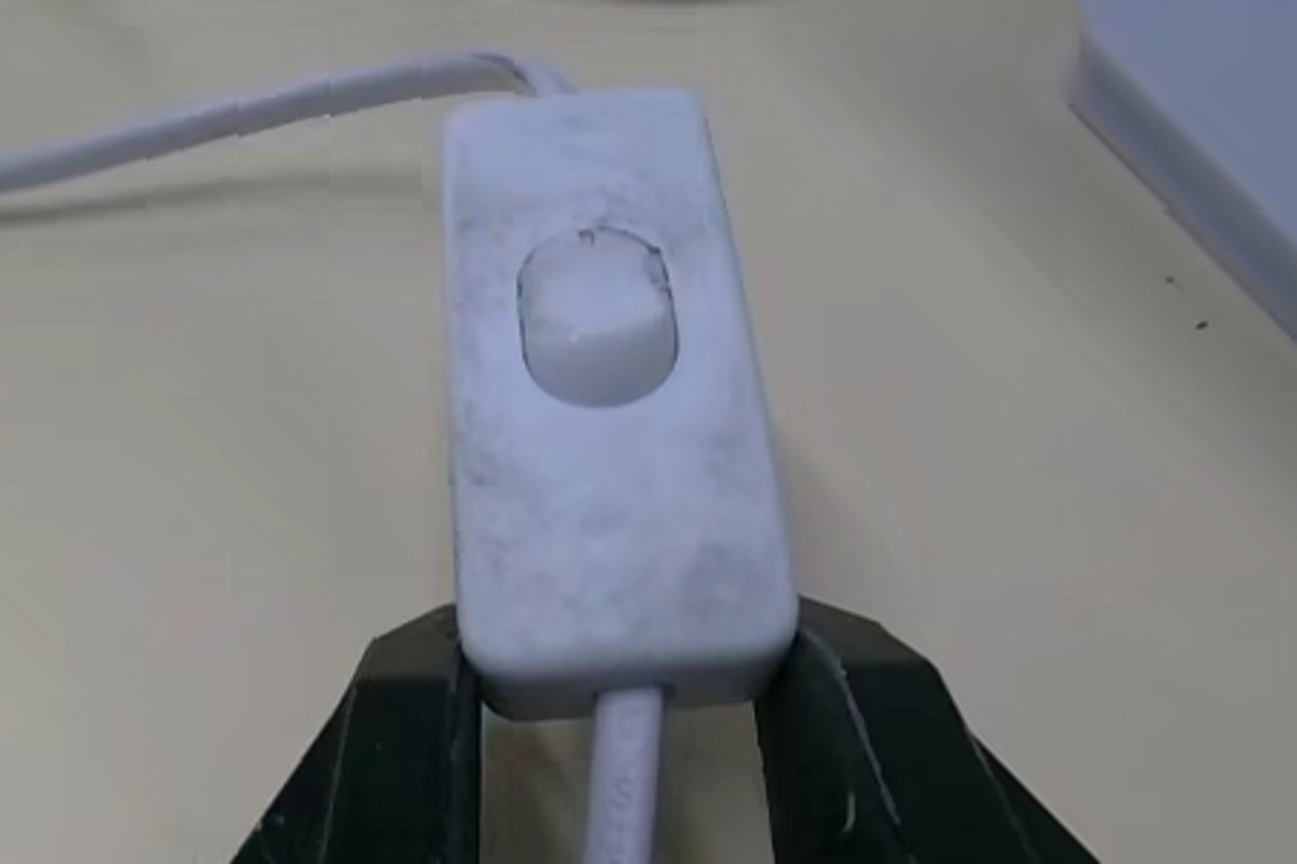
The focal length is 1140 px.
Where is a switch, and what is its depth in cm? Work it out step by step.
Location: (609, 391)
Edges: (453, 414), (761, 389)
Apparent size = sqrt((761 - 453)^2 + (414 - 389)^2) = 309 px
Real size ≈ 2.4 cm
Depth = focal length * real size / apparent size = 1140 * 2.4 / 309 = 8.9 cm
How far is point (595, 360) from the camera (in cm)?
8.9
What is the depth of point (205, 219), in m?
0.145
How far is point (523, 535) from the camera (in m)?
0.085
